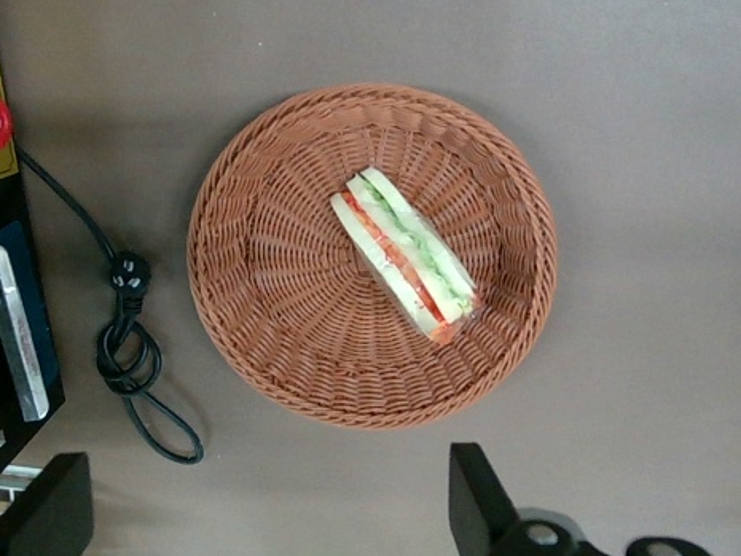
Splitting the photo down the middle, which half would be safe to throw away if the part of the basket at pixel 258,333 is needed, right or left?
right
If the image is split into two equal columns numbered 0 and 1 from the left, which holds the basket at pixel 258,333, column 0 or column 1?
column 0
